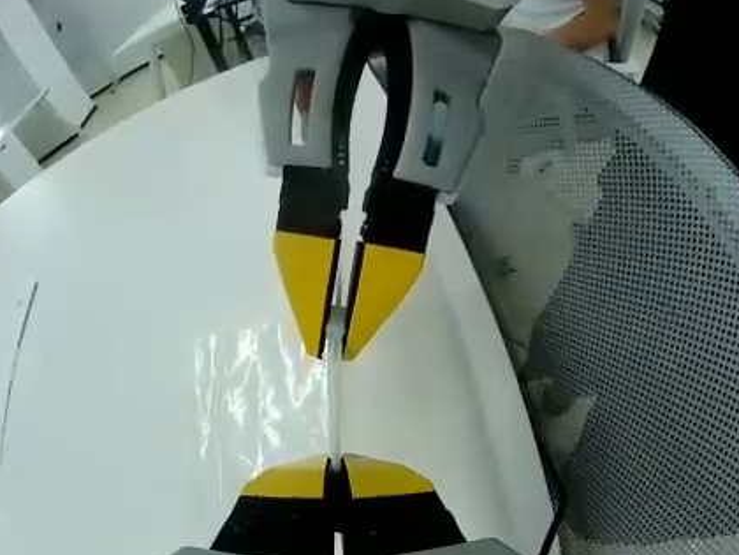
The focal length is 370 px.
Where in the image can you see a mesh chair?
(673, 353)

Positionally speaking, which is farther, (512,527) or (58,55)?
(58,55)

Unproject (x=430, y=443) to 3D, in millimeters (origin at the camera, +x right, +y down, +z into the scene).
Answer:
(41, 106, 223)

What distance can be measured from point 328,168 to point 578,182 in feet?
0.56

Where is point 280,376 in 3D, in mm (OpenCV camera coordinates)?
(-66, 74, 266)

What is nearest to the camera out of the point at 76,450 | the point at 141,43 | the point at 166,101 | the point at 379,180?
the point at 379,180

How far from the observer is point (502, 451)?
0.690 ft

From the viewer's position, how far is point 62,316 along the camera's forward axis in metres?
0.35

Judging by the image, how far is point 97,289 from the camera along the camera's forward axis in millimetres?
360

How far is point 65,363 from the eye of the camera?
0.31 meters

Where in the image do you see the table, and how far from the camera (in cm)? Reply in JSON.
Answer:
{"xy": [74, 441], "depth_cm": 25.3}

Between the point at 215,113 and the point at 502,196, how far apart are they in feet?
1.59

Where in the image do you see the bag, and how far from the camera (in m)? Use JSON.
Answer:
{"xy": [268, 386], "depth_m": 0.263}

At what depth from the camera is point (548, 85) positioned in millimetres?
213

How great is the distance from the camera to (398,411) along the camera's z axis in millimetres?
238

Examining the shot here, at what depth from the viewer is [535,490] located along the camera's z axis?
0.19 meters

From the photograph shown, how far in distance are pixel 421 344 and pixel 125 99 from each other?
421.7 centimetres

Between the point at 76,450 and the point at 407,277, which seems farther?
the point at 76,450

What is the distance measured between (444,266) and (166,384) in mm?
255

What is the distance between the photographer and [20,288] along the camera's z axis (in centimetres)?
41.0
